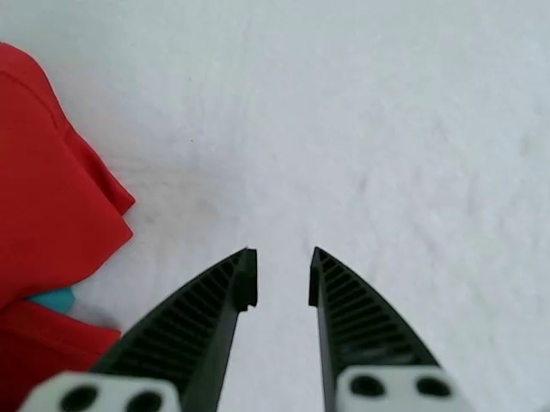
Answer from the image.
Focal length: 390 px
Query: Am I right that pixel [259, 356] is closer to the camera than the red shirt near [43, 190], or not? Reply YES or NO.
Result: NO
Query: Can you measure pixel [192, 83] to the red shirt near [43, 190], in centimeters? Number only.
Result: 8.3
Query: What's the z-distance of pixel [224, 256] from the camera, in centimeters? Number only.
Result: 18.6
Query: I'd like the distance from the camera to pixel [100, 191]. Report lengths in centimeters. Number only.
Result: 17.6
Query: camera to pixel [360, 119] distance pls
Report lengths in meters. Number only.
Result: 0.187
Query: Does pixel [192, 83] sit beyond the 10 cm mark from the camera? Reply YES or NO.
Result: YES
